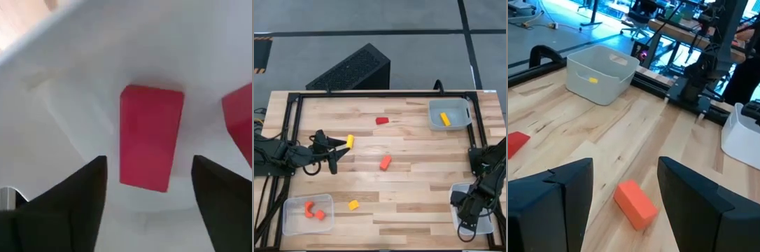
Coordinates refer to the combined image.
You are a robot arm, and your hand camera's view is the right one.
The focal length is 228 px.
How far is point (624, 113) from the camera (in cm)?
55.3
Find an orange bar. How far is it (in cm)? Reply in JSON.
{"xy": [635, 204], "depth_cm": 31.0}
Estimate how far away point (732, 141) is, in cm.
50.1
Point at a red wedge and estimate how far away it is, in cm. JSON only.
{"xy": [510, 144], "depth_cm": 34.9}
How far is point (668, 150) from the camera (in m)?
0.477
